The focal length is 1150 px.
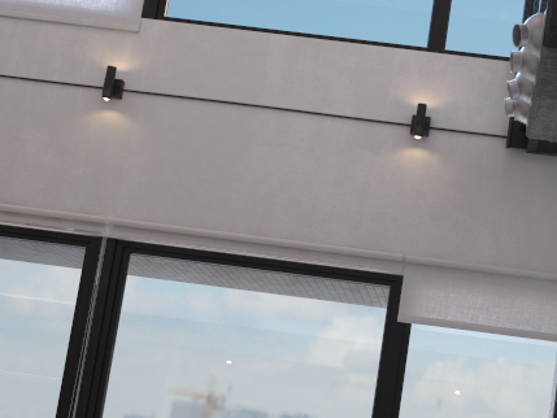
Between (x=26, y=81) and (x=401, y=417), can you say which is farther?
(x=26, y=81)

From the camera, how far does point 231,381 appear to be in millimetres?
6197

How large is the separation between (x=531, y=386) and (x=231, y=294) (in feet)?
5.56

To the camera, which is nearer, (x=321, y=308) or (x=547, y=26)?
(x=547, y=26)

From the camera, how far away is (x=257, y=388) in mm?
6167

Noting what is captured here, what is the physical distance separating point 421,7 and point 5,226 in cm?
259

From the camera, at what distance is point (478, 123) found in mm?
6265

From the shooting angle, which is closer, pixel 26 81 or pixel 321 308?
pixel 321 308

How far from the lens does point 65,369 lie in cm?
633

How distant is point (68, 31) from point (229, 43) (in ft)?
2.97

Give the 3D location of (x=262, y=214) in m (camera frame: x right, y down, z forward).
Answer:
(-0.08, 0.03, 6.32)

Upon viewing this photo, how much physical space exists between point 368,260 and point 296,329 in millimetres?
537

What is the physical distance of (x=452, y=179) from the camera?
6.21 meters

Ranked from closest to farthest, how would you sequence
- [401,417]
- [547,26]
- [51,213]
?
[547,26]
[401,417]
[51,213]

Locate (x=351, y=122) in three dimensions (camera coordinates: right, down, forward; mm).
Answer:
(400, -468, 6372)

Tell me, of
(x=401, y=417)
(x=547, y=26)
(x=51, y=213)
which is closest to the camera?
(x=547, y=26)

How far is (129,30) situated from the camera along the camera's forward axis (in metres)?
6.69

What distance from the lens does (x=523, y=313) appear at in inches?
234

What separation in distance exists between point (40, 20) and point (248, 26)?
1152mm

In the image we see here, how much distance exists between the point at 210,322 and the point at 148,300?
37cm

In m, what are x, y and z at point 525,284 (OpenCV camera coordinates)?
(1.30, 0.39, 6.00)

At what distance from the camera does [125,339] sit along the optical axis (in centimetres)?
635

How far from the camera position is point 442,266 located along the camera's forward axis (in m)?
6.09
